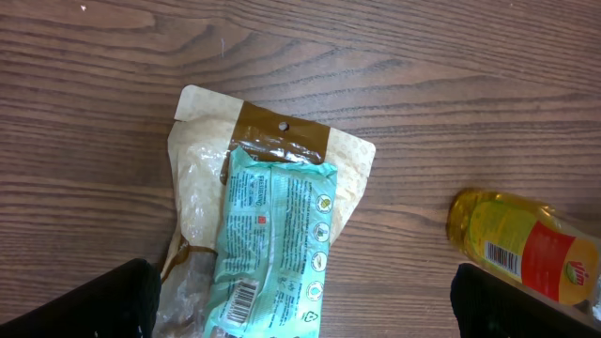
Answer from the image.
finger-to-yellow bottle gap: 197 mm
hand lateral shift for the teal packet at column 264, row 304: 23 mm left
the teal packet height off gripper centerline, wrist view: 93 mm down
axial distance tip to the teal packet: 68 mm
